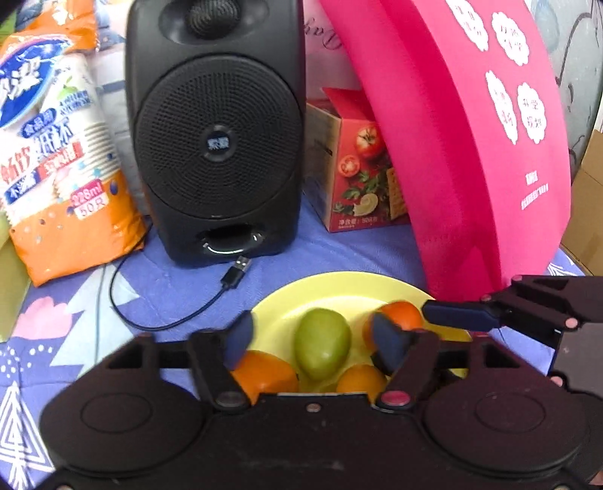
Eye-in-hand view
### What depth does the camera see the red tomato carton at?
25.3 cm

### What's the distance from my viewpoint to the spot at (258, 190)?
21.0 cm

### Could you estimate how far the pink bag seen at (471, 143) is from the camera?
15.7 cm

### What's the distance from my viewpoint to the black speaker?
17.2 cm

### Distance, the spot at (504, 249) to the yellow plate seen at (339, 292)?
13.7 cm

